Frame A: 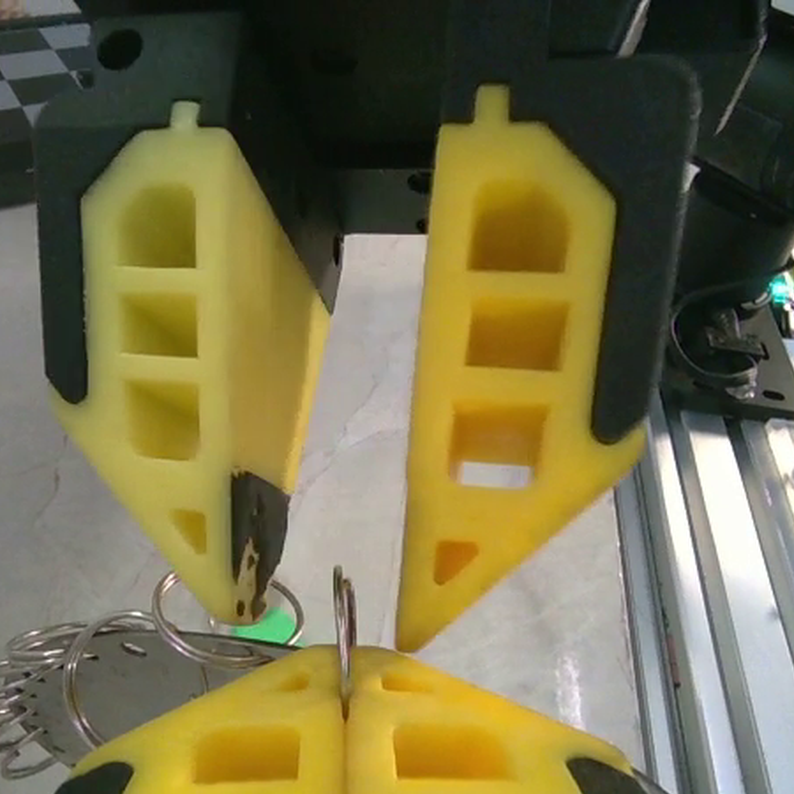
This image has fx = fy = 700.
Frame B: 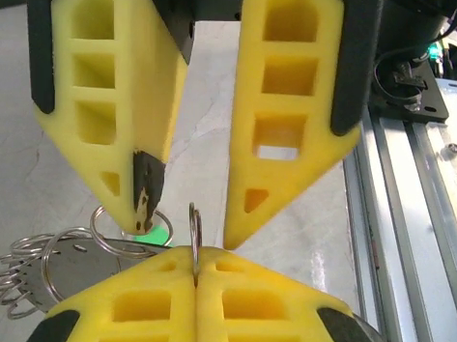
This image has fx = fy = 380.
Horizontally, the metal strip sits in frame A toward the right.
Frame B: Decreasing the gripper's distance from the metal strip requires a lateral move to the right.
